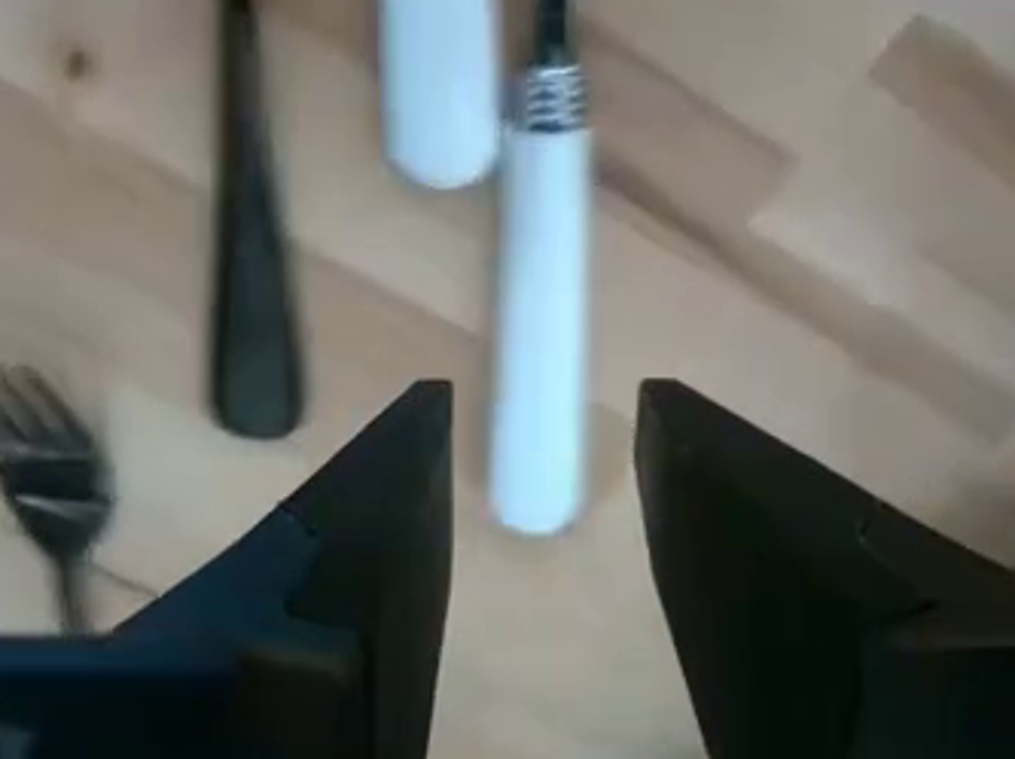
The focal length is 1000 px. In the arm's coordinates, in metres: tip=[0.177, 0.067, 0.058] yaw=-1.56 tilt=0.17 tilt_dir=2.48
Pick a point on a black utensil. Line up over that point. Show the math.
Black utensil: at (239, 117)
Going straight down, the gripper lands at: (582, 198)
Offset right in the image: about -0.057 m
Offset up in the image: about 0.012 m
Image right, in the arm's axes = (cos(yaw), sin(yaw)) = (cos(-1.56), sin(-1.56)) = (0.011, -1.000)
Image up, in the arm's axes = (-sin(yaw), cos(yaw)) = (1.000, 0.011)
Move = offset right * image right + offset up * image up = -0.057 * (0.011, -1.000) + 0.012 * (1.000, 0.011) = (0.011, 0.057) m
Target = tip + move = (0.177, 0.067) + (0.011, 0.057) = (0.188, 0.124) m
Length of the move = sqrt(0.011^2 + 0.057^2) = 0.058 m
Lined up already (within 0.02 m)? 0.058 >= 0.02, so no
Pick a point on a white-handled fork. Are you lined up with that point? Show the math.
White-handled fork: at (544, 330)
Going straight down, the gripper lands at: (582, 198)
Offset right in the image: about -0.005 m
Offset up in the image: about -0.026 m
Image right, in the arm's axes = (cos(yaw), sin(yaw)) = (cos(-1.56), sin(-1.56)) = (0.011, -1.000)
Image up, in the arm's axes = (-sin(yaw), cos(yaw)) = (1.000, 0.011)
Move = offset right * image right + offset up * image up = -0.005 * (0.011, -1.000) + (-0.026) * (1.000, 0.011) = (-0.026, 0.005) m
Target = tip + move = (0.177, 0.067) + (-0.026, 0.005) = (0.151, 0.072) m
Length of the move = sqrt((-0.026)^2 + 0.005^2) = 0.026 m
Lined up (within 0.02 m)? 0.026 >= 0.02, so no
